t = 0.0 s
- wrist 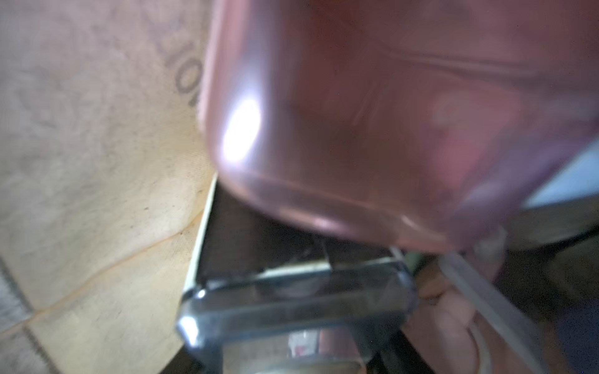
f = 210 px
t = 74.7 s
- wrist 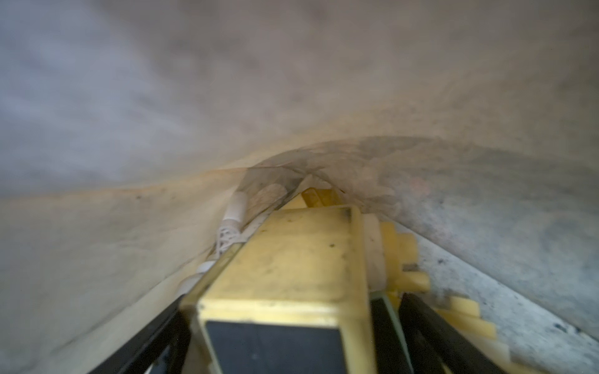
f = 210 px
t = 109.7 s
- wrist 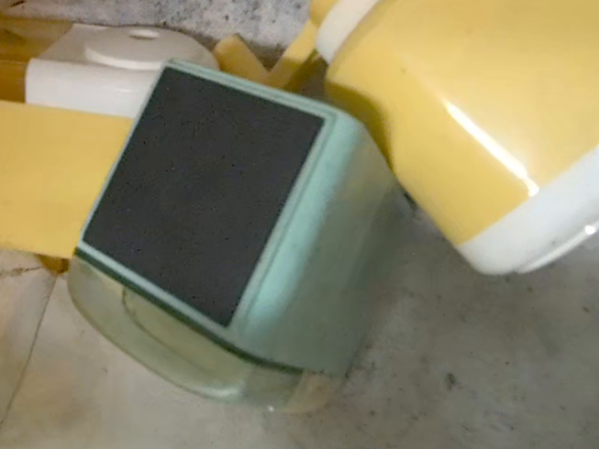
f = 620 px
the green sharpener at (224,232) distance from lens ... 5.0 inches
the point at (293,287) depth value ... 5.0 inches
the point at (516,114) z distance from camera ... 5.3 inches
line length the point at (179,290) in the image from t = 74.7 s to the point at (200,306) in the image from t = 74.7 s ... 1.8 inches
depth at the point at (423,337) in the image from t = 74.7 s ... 3.1 inches
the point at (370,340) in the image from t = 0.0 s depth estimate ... 2.3 inches
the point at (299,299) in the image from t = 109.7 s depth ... 5.2 inches
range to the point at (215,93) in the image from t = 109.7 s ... 5.3 inches
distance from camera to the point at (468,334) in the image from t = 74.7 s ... 4.1 inches
